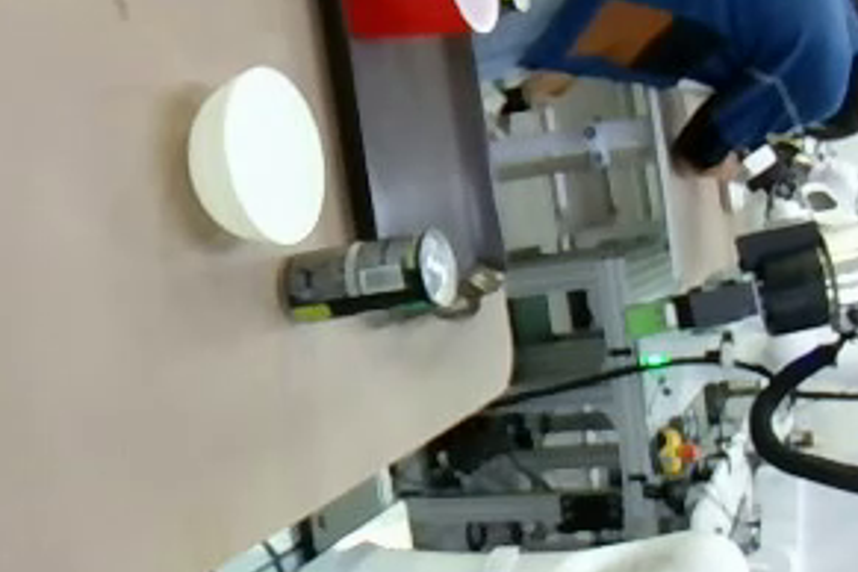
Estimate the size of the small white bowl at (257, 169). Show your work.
Physical size ≈ 10.9 cm
Edge pixels: (256, 69), (256, 240)
Apparent size = 240 − 69 = 171 px
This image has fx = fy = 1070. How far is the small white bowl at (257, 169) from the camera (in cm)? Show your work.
Depth = focal length × physical size ÷ apparent size = 1070 × 10.9 ÷ 171 = 68.2 cm
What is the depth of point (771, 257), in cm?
79.2
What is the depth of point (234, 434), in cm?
69.2
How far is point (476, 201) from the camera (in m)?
1.077
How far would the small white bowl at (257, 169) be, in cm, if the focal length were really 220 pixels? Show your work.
Depth = focal length × physical size ÷ apparent size = 220 × 10.9 ÷ 171 = 14.0 cm
